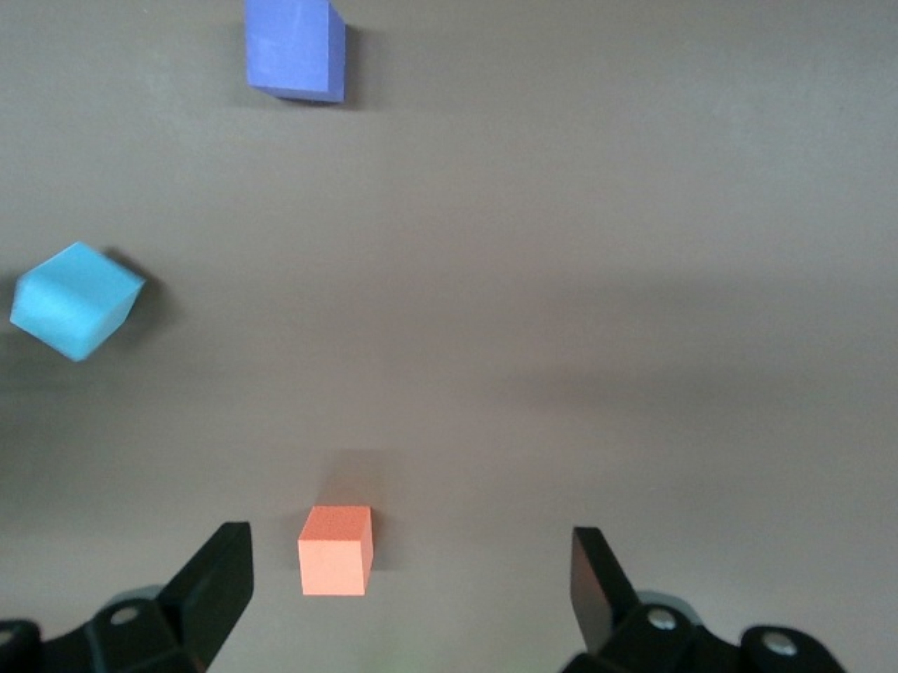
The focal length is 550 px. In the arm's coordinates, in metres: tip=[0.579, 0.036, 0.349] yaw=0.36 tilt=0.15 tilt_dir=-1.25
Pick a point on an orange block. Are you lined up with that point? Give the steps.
Orange block: pixel (338, 550)
Going straight down, the gripper lands at: (438, 303)
Offset right in the image ≈ -0.097 m
Offset up in the image ≈ -0.227 m
Image right, in the arm's axes = (cos(yaw), sin(yaw)) = (cos(0.36), sin(0.36)) = (0.936, 0.352)
Image up, in the arm's axes = (-sin(yaw), cos(yaw)) = (-0.352, 0.936)
Move = offset right × image right + offset up × image up = -0.097 × (0.936, 0.352) + (-0.227) × (-0.352, 0.936) = (-0.011, -0.247) m
Target = tip + move = (0.579, 0.036) + (-0.011, -0.247) = (0.568, -0.211) m
Distance to move = √((-0.011)² + (-0.247)²) = 0.247 m
Lined up (within 0.02 m)? 0.247 ≥ 0.02, so no
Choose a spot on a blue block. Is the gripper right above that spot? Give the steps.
Blue block: pixel (79, 300)
Going straight down, the gripper lands at: (438, 303)
Offset right in the image ≈ -0.283 m
Offset up in the image ≈ 0.021 m
Image right, in the arm's axes = (cos(yaw), sin(yaw)) = (cos(0.36), sin(0.36)) = (0.936, 0.352)
Image up, in the arm's axes = (-sin(yaw), cos(yaw)) = (-0.352, 0.936)
Move = offset right × image right + offset up × image up = -0.283 × (0.936, 0.352) + 0.021 × (-0.352, 0.936) = (-0.272, -0.080) m
Target = tip + move = (0.579, 0.036) + (-0.272, -0.080) = (0.307, -0.044) m
Distance to move = √((-0.272)² + (-0.080)²) = 0.284 m
Lined up (within 0.02 m)? 0.284 ≥ 0.02, so no
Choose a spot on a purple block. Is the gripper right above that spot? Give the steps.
Purple block: pixel (295, 49)
Going straight down, the gripper lands at: (438, 303)
Offset right in the image ≈ -0.099 m
Offset up in the image ≈ 0.201 m
Image right, in the arm's axes = (cos(yaw), sin(yaw)) = (cos(0.36), sin(0.36)) = (0.936, 0.352)
Image up, in the arm's axes = (-sin(yaw), cos(yaw)) = (-0.352, 0.936)
Move = offset right × image right + offset up × image up = -0.099 × (0.936, 0.352) + 0.201 × (-0.352, 0.936) = (-0.163, 0.153) m
Target = tip + move = (0.579, 0.036) + (-0.163, 0.153) = (0.416, 0.189) m
Distance to move = √((-0.163)² + 0.153²) = 0.224 m
Lined up (within 0.02 m)? 0.224 ≥ 0.02, so no
